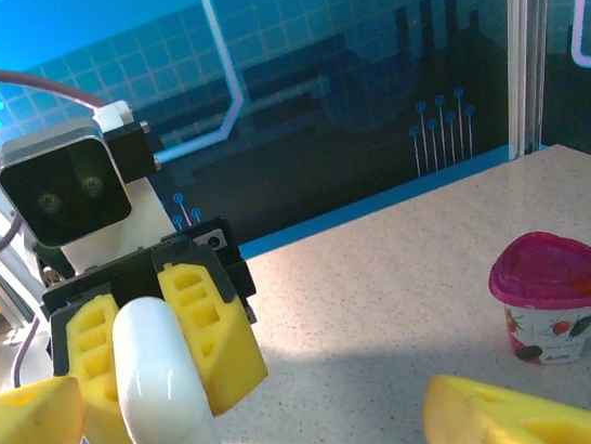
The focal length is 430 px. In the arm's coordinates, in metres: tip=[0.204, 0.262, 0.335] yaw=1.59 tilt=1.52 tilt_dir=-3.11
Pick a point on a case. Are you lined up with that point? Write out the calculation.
Case: at (162, 401)
Going straight down, the gripper lands: below the image
Gap right in the image ~ -0.027 m
Gap up in the image ~ 0.012 m
Image right, in the arm's axes = (cos(yaw), sin(yaw)) = (cos(1.59), sin(1.59)) = (-0.019, 1.000)
Image up, in the arm's axes = (-sin(yaw), cos(yaw)) = (-1.000, -0.019)
Move = gap right * image right + gap up * image up = -0.027 * (-0.019, 1.000) + 0.012 * (-1.000, -0.019) = (-0.011, -0.027) m
Target = tip + move = (0.204, 0.262) + (-0.011, -0.027) = (0.193, 0.235) m
Distance to move = sqrt((-0.011)**2 + (-0.027)**2) = 0.029 m
Lined up (within 0.02 m)? 0.029 >= 0.02, so no
